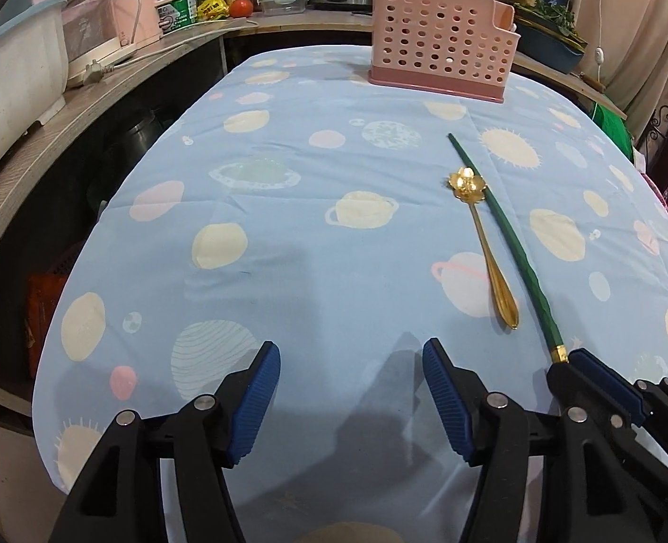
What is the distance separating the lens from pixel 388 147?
0.705ft

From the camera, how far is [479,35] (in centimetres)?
22.2

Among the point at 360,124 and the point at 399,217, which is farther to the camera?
the point at 360,124

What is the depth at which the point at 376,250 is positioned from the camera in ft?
0.520

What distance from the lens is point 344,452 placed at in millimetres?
103

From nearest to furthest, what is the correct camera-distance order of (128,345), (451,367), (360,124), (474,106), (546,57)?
(451,367) → (128,345) → (360,124) → (474,106) → (546,57)

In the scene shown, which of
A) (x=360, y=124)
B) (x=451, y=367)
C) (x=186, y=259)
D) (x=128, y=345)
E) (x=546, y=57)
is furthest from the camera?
(x=546, y=57)

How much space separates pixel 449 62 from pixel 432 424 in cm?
36.5

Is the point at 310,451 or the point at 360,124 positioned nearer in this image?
the point at 310,451

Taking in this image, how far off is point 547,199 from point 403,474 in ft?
0.729

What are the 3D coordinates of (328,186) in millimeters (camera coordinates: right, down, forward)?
(-4, -56, 188)

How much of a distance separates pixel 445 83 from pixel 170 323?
0.372 m

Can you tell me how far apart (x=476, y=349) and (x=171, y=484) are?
0.521 feet

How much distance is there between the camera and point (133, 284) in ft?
0.484

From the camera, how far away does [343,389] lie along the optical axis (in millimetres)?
118

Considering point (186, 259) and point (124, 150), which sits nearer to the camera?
point (186, 259)

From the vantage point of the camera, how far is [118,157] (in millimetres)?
400

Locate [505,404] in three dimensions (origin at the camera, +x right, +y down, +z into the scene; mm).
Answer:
(50, 40, 68)

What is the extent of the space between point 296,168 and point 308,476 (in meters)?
0.188

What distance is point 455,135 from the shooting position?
0.230 m

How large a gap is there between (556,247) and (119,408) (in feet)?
0.931

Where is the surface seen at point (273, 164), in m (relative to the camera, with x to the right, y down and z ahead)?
(-0.046, -0.079, 0.203)

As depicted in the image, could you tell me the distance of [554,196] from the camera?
7.41 inches
